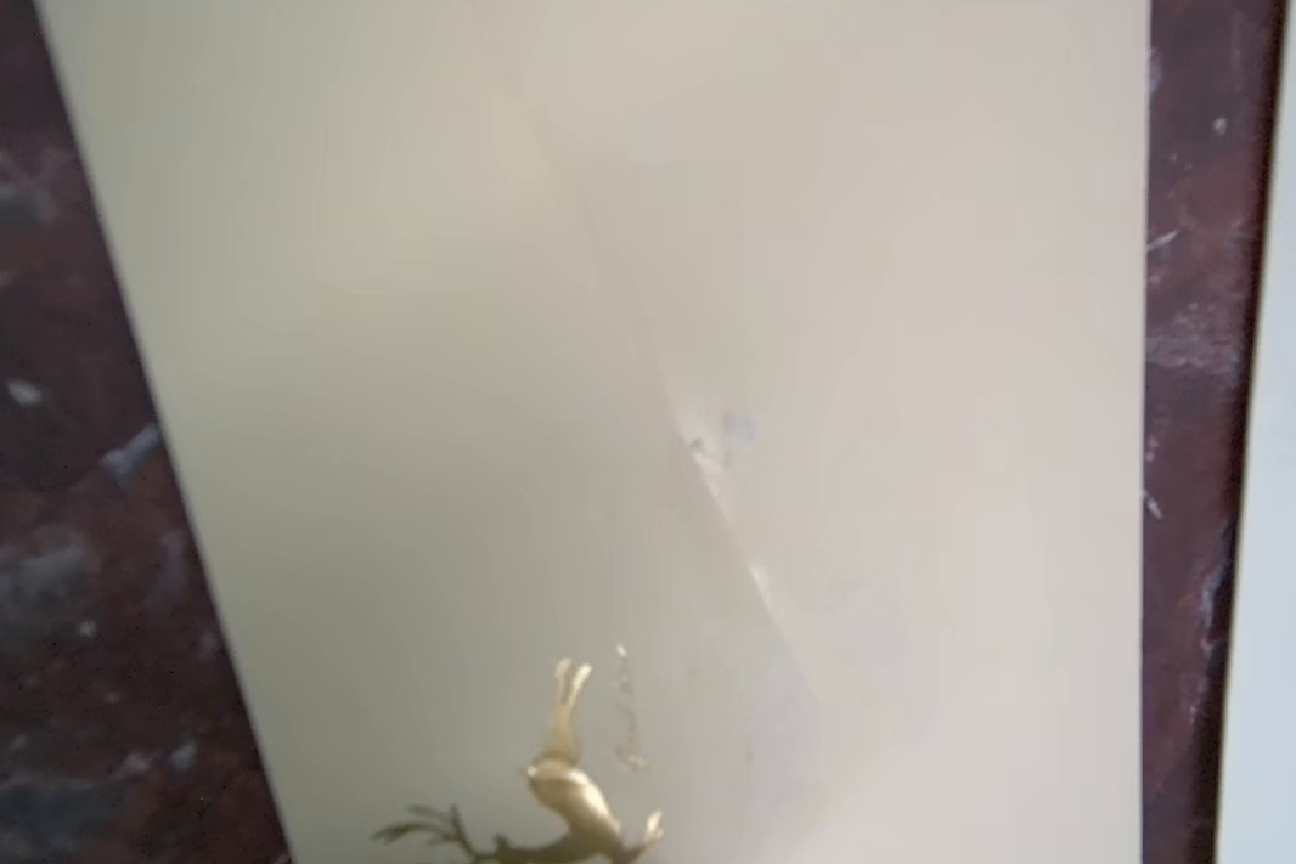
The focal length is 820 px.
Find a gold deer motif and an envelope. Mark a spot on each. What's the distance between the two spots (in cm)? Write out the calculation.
Gold deer motif: at (557, 778), depth ≈ 8.9 cm
Envelope: at (606, 103), depth ≈ 7.7 cm
Difference in the image plane ≈ 6.3 cm
Depth difference = 8.9 - 7.7 = 1.2 cm
Straight-line distance = √(difference in the image plane² + depth difference²) = √(6.3² + 1.2²) = 6.4 cm
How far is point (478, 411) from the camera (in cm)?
7.9
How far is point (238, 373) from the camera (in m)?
0.072
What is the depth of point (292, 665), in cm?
7.8
